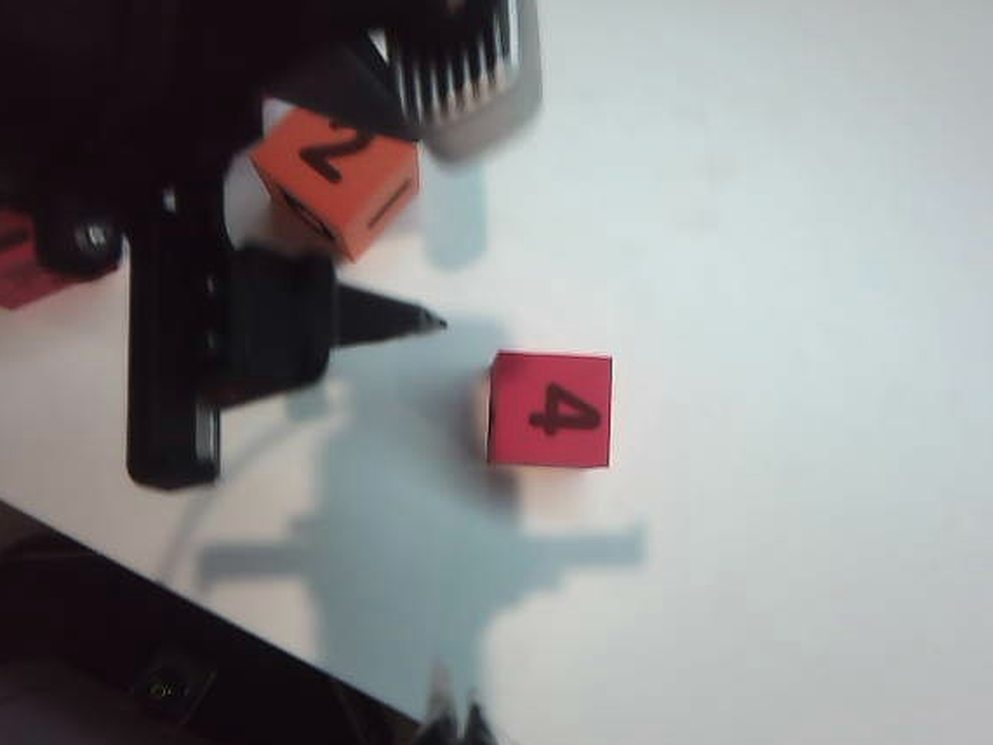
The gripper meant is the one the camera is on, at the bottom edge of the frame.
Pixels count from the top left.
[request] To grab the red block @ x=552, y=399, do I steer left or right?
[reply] right
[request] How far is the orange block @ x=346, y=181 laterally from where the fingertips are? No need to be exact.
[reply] 8 cm left
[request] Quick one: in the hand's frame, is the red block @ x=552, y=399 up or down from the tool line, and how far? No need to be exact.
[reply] 9 cm down
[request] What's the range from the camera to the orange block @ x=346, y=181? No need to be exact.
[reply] 34 cm
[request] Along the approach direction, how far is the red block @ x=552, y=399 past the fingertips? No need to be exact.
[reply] 23 cm
